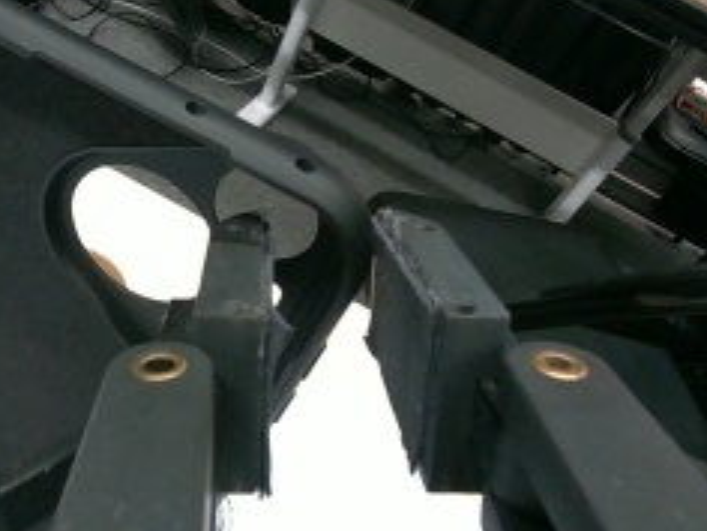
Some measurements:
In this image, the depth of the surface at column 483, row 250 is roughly 32.5 in.
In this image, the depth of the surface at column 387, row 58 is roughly 58.7 in.
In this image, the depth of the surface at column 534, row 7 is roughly 63.1 in.
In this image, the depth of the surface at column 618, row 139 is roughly 56.2 in.
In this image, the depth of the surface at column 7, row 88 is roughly 3.2 in.
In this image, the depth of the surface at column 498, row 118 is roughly 59.4 in.
